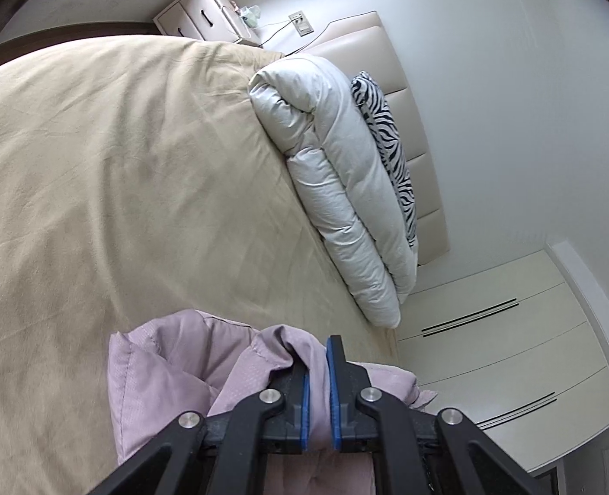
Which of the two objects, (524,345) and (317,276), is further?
(524,345)

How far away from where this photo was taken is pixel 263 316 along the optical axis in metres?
0.359

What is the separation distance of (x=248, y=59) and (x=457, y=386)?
2.284m

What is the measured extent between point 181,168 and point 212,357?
21.7cm

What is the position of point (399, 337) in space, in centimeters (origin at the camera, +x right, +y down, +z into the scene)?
(82.7, 77.4, 211.3)

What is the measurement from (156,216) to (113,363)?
153 millimetres

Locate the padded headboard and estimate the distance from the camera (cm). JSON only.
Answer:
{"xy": [407, 117], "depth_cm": 131.9}

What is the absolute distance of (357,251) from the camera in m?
0.782

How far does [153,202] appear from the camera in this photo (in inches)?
8.94

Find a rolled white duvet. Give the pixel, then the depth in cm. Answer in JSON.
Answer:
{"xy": [341, 190], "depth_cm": 70.7}

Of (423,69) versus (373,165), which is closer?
(373,165)

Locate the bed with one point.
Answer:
(99, 168)

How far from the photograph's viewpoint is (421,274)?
2.158 m

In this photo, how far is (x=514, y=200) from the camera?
1644 mm

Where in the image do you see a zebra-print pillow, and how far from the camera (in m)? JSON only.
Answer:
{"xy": [385, 133], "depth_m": 0.643}

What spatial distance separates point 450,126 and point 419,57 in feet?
1.591

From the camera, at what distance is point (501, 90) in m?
1.154

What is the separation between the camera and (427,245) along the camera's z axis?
1.875 meters

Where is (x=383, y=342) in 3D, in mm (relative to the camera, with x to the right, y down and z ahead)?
(358, 428, 1119)

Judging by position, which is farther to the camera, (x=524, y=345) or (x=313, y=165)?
(x=524, y=345)

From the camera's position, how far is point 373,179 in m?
0.686
